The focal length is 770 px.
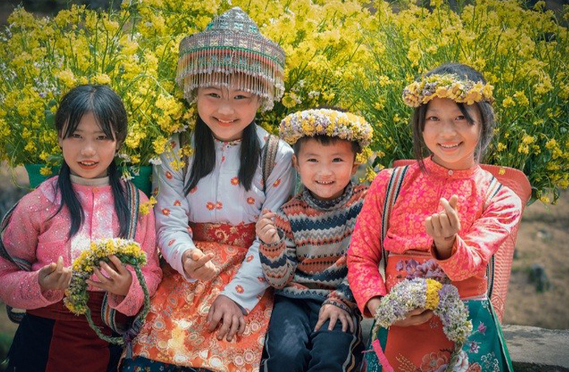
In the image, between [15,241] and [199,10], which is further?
[199,10]

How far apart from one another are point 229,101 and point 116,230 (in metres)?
0.72

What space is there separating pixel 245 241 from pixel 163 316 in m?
0.52

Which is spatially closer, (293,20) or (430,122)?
(430,122)

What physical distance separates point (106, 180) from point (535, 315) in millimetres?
5137

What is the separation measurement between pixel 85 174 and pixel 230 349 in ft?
3.00

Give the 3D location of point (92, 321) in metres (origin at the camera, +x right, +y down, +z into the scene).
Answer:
(-0.74, 0.52, 2.95)

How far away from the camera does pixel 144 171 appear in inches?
134

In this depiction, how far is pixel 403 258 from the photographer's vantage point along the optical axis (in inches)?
116

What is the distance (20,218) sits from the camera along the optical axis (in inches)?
121

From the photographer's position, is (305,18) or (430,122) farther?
(305,18)

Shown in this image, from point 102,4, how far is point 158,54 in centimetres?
508

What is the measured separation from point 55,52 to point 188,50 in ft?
2.71

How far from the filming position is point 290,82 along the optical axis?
3609mm

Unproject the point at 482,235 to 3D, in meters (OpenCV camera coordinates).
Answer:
(0.71, 0.18, 2.77)

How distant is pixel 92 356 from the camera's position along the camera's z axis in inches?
121

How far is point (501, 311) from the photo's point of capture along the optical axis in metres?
3.10

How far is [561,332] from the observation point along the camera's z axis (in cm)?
440

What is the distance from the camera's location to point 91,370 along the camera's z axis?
3042 millimetres

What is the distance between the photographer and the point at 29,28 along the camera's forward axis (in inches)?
165

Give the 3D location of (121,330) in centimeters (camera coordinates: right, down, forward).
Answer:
(-65, 58, 307)
